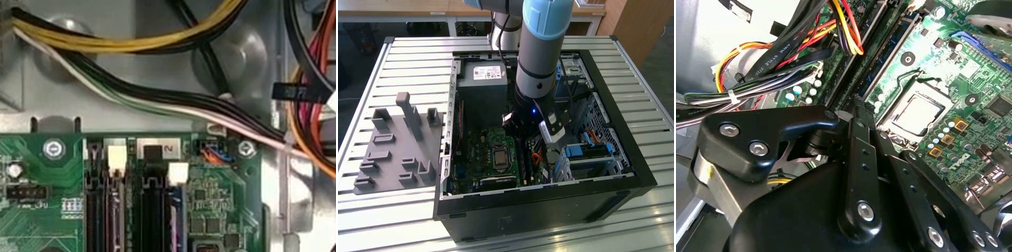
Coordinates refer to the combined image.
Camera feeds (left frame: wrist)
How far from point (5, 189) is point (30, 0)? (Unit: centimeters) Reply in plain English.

About 7.6 cm.

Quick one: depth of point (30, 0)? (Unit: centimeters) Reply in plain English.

Maybe 20.3 cm.

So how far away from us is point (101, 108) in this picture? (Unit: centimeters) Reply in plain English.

Somewhere near 20.1 cm.

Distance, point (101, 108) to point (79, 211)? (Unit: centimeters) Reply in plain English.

4.1 cm or so.

